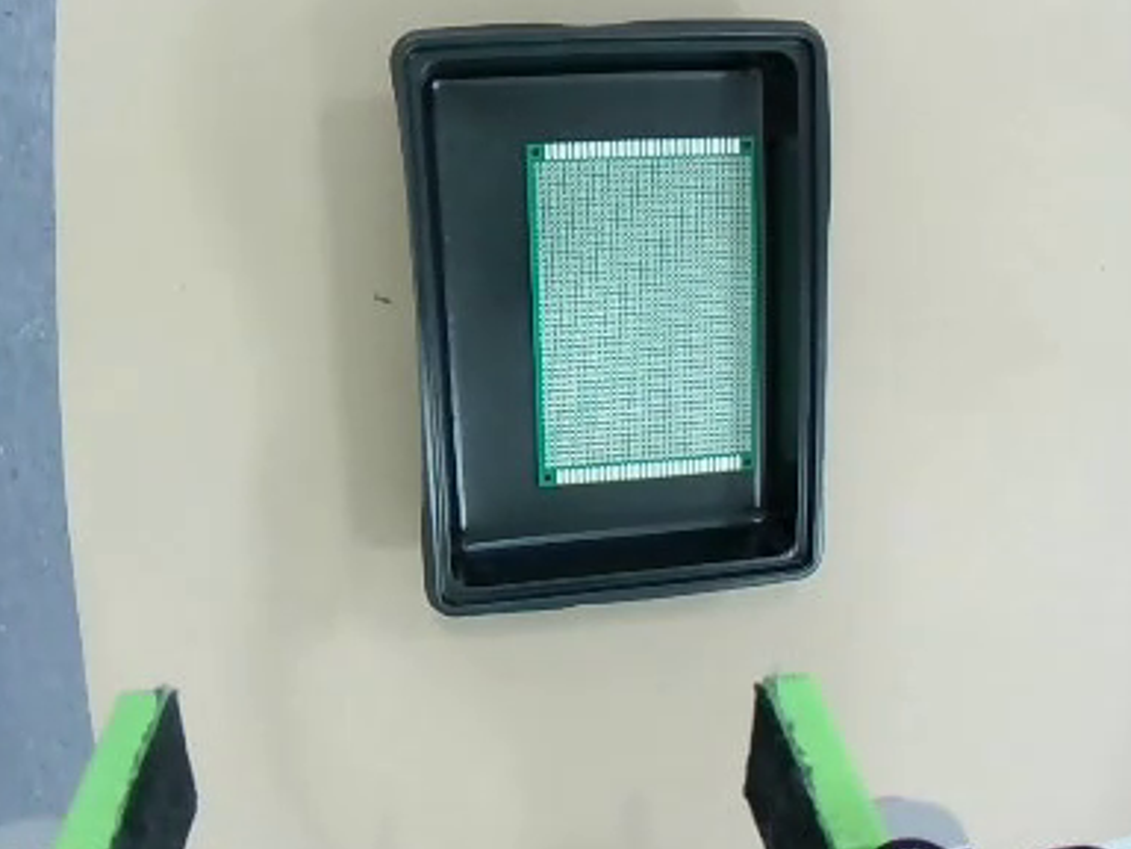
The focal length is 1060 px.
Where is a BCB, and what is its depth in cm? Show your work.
Location: (643, 316)
Edges: (639, 141), (654, 480)
Apparent span = sqrt((654 - 639)**2 + (480 - 141)**2) = 339 px
True span ~ 11.9 cm
Distance from the camera = focal length * true span / apparent span = 1060 * 11.9 / 339 = 37.2 cm
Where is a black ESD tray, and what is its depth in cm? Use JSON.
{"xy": [481, 337], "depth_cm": 35.8}
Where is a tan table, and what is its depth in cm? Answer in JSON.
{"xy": [1058, 13], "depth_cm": 34.9}
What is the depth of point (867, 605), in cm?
39.9
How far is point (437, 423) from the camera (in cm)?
33.0
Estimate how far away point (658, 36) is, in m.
0.31
